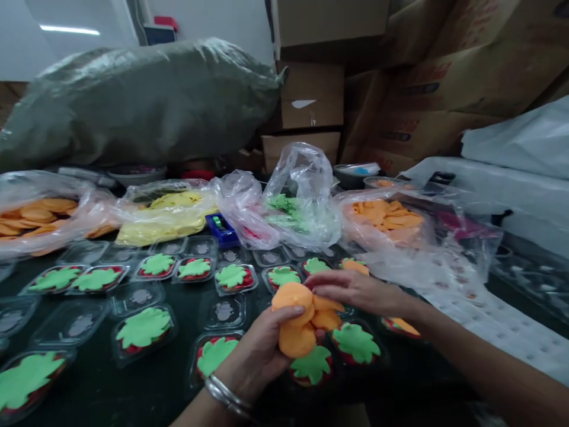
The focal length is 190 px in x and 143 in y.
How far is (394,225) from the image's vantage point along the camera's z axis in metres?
0.66

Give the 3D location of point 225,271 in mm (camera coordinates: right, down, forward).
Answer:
(-133, 175, 415)

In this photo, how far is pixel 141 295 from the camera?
36.8 cm

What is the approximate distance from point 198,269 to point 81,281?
23.6 cm

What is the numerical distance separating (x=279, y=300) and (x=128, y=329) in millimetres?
257

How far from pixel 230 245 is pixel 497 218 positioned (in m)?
0.88

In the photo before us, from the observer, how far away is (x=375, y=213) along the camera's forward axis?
27.05 inches

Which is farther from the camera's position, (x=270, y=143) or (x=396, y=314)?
(x=270, y=143)

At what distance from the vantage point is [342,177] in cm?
106.9

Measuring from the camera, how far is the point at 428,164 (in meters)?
0.90

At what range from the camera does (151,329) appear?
283mm

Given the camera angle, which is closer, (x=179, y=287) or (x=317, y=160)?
(x=179, y=287)

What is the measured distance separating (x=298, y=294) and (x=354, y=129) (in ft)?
4.65

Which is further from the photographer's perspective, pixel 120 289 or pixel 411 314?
pixel 120 289

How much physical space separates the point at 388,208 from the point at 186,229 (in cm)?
74.7

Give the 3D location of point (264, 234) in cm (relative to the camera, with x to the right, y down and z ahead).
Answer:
(-5.4, 7.3, 49.7)

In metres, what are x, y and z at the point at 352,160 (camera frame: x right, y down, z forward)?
(0.458, -0.479, 1.346)

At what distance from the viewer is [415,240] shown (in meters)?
0.61

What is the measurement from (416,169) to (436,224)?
420mm

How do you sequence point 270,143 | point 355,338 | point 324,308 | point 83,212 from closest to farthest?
1. point 324,308
2. point 355,338
3. point 83,212
4. point 270,143

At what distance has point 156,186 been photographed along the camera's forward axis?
2.061 ft

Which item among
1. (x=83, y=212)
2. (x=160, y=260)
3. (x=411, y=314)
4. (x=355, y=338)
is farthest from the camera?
(x=83, y=212)

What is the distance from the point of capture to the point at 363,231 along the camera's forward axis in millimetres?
552
